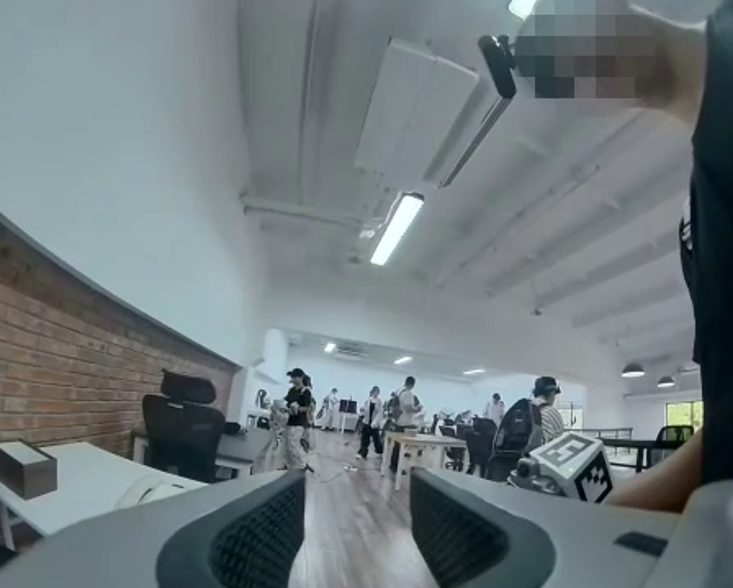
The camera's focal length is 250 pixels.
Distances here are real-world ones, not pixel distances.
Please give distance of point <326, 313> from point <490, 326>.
About 10.3 feet.
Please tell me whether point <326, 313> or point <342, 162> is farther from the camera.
Point <326, 313>.
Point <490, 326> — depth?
About 15.0 feet.
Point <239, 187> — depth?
About 6.9 feet.
